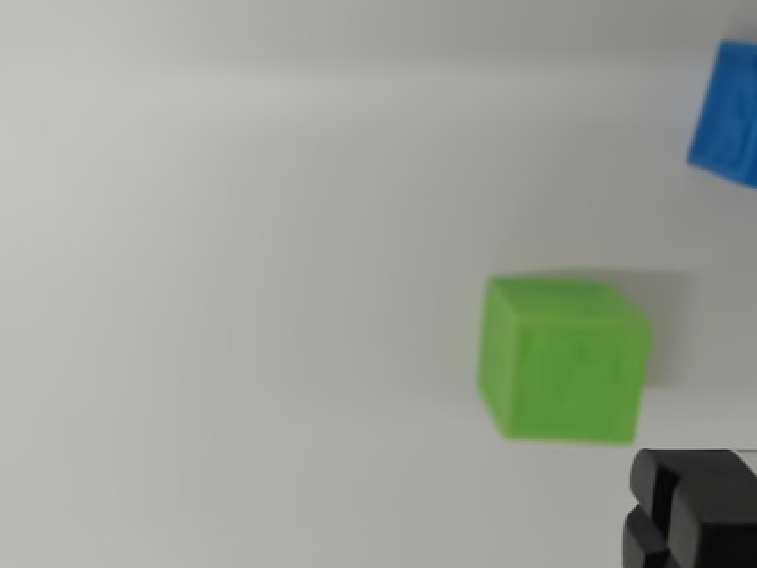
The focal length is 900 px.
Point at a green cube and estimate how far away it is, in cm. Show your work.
Position in the image: (566, 343)
Edge pixels: (480, 354), (644, 365)
Size in the image = sqrt((644 - 480)^2 + (365 - 354)^2) = 164 px
Physical size ≈ 7.1 cm
Distance = focal length * physical size / size in the image = 900 * 7.1 / 164 = 39.0 cm
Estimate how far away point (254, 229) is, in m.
0.412
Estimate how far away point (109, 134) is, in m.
0.404
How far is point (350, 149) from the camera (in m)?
0.403
